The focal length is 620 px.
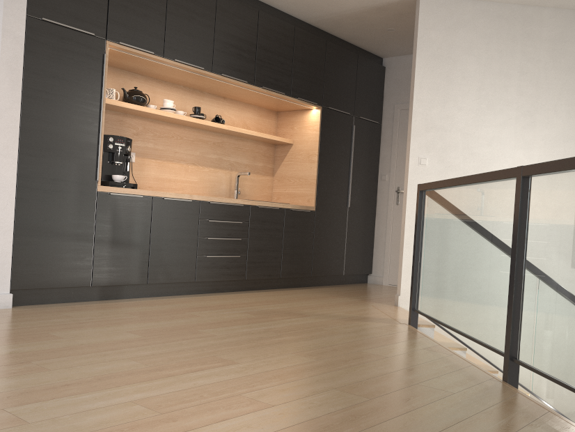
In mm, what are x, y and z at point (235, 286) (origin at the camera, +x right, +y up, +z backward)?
(-478, -645, -5673)

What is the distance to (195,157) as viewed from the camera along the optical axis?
595 centimetres

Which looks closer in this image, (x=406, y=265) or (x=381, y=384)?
(x=381, y=384)

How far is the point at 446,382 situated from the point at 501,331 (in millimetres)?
425

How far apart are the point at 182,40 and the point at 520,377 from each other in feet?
12.0

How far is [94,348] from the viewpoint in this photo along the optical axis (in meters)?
3.00

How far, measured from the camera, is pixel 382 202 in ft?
24.1

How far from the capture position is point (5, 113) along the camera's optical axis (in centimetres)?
392

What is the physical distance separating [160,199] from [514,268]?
9.61 feet

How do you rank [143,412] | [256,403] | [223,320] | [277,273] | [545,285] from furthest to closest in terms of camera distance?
[277,273], [223,320], [545,285], [256,403], [143,412]

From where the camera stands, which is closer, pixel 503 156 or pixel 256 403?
pixel 256 403

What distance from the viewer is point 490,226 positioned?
320 cm

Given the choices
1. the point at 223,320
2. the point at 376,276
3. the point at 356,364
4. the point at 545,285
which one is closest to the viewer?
the point at 545,285

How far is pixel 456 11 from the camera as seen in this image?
540 centimetres

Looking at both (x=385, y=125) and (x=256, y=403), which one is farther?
(x=385, y=125)

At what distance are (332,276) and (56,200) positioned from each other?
344cm

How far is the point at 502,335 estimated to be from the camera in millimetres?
2967

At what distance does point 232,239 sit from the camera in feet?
18.1

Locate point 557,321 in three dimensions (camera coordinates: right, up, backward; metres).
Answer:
(1.09, -0.43, -2.49)

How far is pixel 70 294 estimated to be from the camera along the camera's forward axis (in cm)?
438

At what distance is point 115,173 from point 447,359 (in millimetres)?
2847

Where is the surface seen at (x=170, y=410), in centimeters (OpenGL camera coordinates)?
(-41, -67, -212)

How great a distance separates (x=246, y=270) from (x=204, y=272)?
0.53 m
